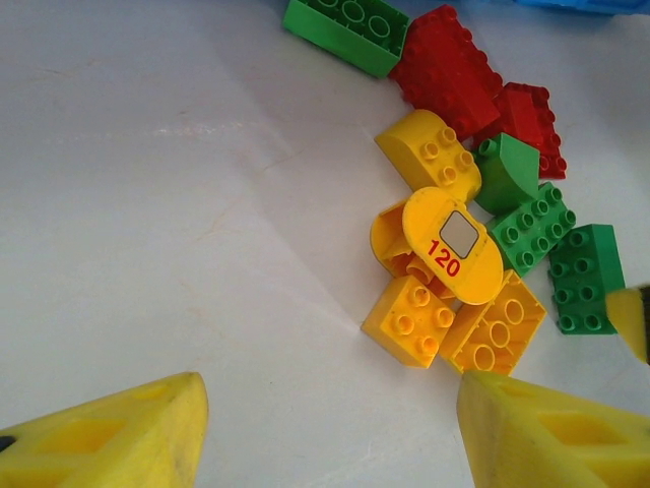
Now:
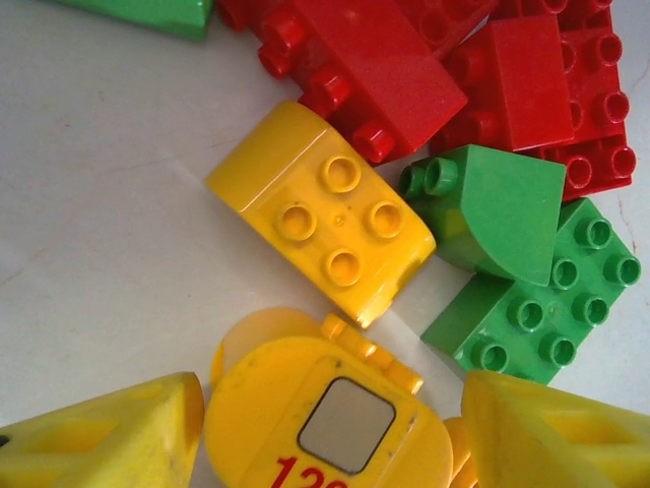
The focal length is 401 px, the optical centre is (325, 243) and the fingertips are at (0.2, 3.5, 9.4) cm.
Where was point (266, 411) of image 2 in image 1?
[427, 216]
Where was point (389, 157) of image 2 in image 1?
[467, 132]
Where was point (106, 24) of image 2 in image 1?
[340, 64]
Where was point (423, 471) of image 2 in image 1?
[491, 269]
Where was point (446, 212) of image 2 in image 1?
[490, 164]
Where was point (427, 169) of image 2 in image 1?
[480, 145]
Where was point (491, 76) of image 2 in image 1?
[507, 111]
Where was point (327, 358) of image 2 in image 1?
[451, 200]
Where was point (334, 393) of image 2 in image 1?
[453, 217]
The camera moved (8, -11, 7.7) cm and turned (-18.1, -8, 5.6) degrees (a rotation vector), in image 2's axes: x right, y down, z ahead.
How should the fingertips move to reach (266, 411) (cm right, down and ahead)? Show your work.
In image 1: (427, 216)
Lens distortion: small
Without the rotation = (427, 216) rotated by (18.1, 8, -5.6) degrees = (491, 62)
Disparity in y = 62 - 411 = -349 px
Pixels from centre = 62 - 243 = -181 px
Depth = (focal length * move down - pixels from centre * move ahead) / disparity = (401 * (-11) - (-181) * 7.7) / (-349) = (-4411 - (-1393.7)) / (-349) = -3017.3 / (-349) = 8.6 cm
Right of the camera = (x - centre x) * depth / focal length = (266 - 325) * 8.6 / 401 = -1.3 cm
Down from the camera = (y - centre y) * depth / focal length = (411 - 243) * 8.6 / 401 = 3.6 cm
Offset = (right, down, depth) - fingertips = (-1.3, 3.6, 8.6) - (0.2, 3.5, 9.4) = (-1.5, 0.1, -0.8) cm
Between the fingers? yes
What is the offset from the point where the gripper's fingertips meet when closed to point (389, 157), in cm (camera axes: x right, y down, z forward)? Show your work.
In image 1: (467, 132)
Lens distortion: small
Without the rotation = (467, 132) rotated by (18.1, 8, -5.6) degrees = (544, -58)
Disparity in y = -58 - 157 = -215 px
Pixels from centre = -58 - 243 = -301 px
Depth = (focal length * move down - pixels from centre * move ahead) / disparity = (401 * (-11) - (-301) * 7.7) / (-215) = (-4411 - (-2317.7)) / (-215) = -2093.3 / (-215) = 9.7 cm
Right of the camera = (x - centre x) * depth / focal length = (389 - 325) * 9.7 / 401 = 1.5 cm
Down from the camera = (y - centre y) * depth / focal length = (157 - 243) * 9.7 / 401 = -2.1 cm
Offset = (right, down, depth) - fingertips = (1.5, -2.1, 9.7) - (0.2, 3.5, 9.4) = (1.3, -5.6, 0.3) cm
Between the fingers? no
